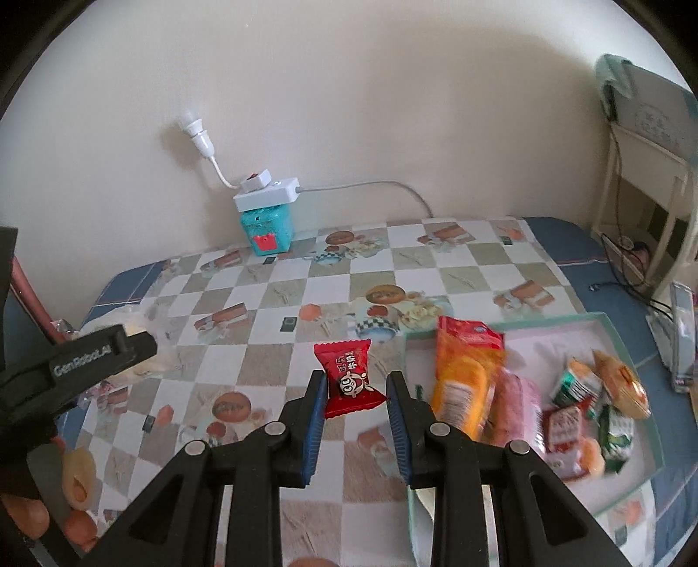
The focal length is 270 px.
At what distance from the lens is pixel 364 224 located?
505mm

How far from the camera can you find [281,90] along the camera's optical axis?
0.328 meters

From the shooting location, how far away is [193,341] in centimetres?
35.0

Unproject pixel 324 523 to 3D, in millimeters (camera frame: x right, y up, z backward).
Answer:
(-25, -188, -177)

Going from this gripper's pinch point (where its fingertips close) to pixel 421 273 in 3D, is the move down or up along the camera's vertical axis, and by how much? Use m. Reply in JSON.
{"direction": "up", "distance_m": 0.087}

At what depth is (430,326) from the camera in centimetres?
31.7

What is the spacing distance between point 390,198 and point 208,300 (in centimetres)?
38.1

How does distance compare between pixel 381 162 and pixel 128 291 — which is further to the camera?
pixel 128 291

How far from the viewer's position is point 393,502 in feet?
0.612

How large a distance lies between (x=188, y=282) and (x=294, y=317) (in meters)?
0.284

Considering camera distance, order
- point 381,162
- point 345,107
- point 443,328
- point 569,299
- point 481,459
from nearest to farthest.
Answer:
point 481,459, point 443,328, point 569,299, point 345,107, point 381,162

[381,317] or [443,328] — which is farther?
[381,317]

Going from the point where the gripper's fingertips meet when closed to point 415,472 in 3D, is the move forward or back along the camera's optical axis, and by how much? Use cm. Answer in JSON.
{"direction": "back", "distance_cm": 6.7}

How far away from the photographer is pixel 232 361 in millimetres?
318

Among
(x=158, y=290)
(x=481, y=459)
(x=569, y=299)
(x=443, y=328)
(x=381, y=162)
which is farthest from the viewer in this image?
(x=158, y=290)

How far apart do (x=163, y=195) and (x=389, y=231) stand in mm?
501

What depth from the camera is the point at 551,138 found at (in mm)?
351

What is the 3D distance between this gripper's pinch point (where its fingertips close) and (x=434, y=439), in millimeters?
63

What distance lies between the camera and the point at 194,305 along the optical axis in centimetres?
40.9

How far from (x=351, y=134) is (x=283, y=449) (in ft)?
1.536

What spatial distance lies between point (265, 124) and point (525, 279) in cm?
50.0

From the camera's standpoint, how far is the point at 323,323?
1.127 feet

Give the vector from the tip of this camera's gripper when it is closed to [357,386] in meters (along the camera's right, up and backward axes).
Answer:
(0.000, 0.002, 0.015)

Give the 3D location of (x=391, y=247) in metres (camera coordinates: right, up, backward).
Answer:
(0.065, 0.102, -0.446)

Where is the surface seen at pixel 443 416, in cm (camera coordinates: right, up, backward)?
(6.5, -7.9, -17.5)

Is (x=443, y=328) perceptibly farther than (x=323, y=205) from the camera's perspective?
No

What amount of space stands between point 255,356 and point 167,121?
1.611ft
